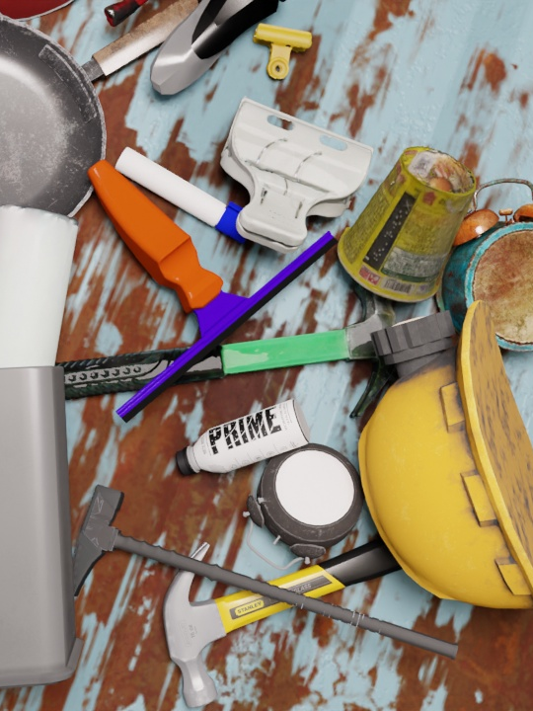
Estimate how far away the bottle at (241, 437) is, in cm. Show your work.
Edges: (176, 466), (304, 420)
Physical size ≈ 11.8 cm
Size in pixels = √((304 − 176)² + (466 − 420)²) = 136 px
Focal length ≈ 910 px
Depth = focal length × physical size ÷ size in pixels = 910 × 11.8 ÷ 136 = 79.0 cm
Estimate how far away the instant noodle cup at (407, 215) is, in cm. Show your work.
Edges: (436, 149), (377, 295)
Physical size ≈ 13.5 cm
Size in pixels = √((436 − 377)² + (295 − 149)²) = 157 px
Depth = focal length × physical size ÷ size in pixels = 910 × 13.5 ÷ 157 = 78.2 cm
